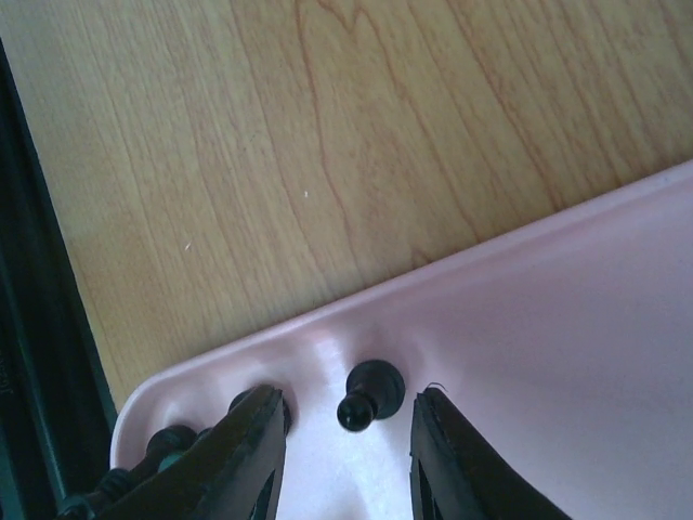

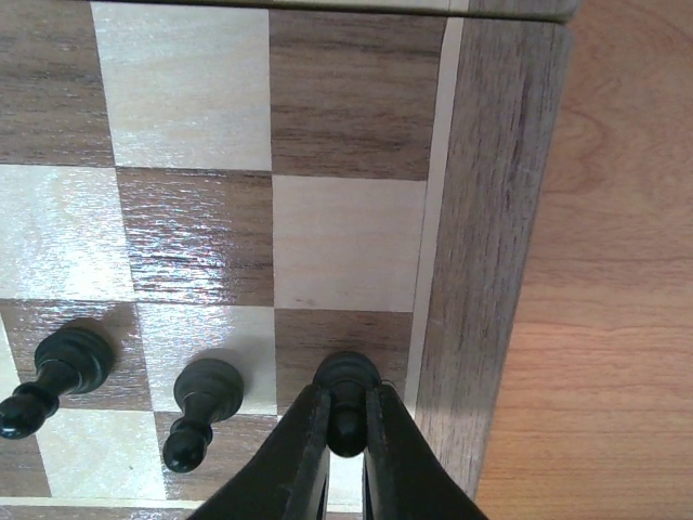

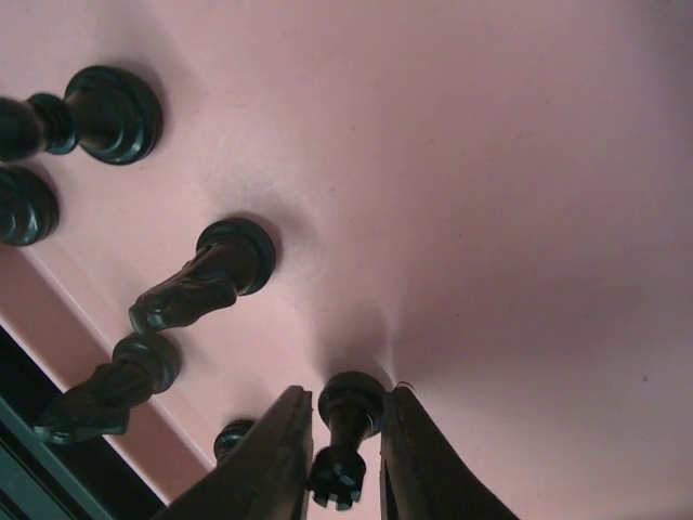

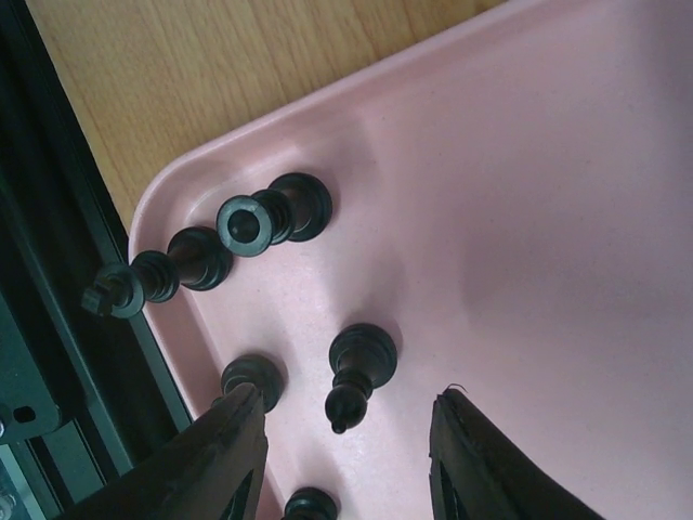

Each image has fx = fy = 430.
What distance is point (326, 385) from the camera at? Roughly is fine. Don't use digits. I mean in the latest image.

thirteen centimetres

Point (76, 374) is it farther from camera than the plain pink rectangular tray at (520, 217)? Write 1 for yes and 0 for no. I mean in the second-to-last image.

1

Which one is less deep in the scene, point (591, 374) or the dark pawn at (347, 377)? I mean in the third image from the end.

the dark pawn at (347, 377)

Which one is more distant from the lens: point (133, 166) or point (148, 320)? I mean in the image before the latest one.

point (133, 166)

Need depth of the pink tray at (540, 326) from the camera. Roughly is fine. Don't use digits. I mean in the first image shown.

ten centimetres

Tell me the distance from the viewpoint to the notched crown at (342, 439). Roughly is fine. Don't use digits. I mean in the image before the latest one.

nine centimetres

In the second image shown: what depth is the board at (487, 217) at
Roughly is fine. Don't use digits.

nine centimetres

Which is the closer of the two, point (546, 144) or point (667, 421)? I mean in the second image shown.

point (546, 144)

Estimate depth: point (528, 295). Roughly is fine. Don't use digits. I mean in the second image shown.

twelve centimetres

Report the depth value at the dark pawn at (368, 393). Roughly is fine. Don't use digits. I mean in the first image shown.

ten centimetres

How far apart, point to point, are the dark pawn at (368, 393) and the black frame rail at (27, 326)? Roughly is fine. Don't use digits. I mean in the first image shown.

sixteen centimetres

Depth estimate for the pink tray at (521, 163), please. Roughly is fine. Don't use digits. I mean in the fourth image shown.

ten centimetres

